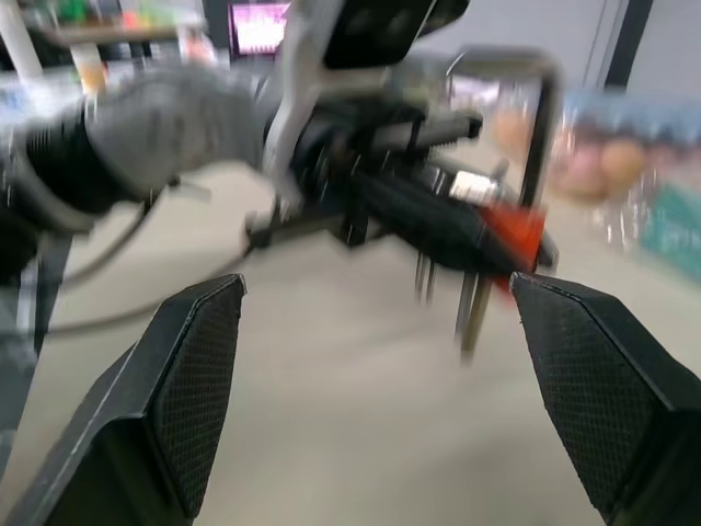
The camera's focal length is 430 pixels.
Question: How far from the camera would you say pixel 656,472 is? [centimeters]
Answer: 6.0cm.

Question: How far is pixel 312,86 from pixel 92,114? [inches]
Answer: 5.4in.

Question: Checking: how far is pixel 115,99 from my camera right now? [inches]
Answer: 8.7in.

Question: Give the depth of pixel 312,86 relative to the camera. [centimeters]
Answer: 15.4cm.

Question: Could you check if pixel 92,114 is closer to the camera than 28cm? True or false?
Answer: True.

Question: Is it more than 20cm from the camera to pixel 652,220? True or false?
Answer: True.

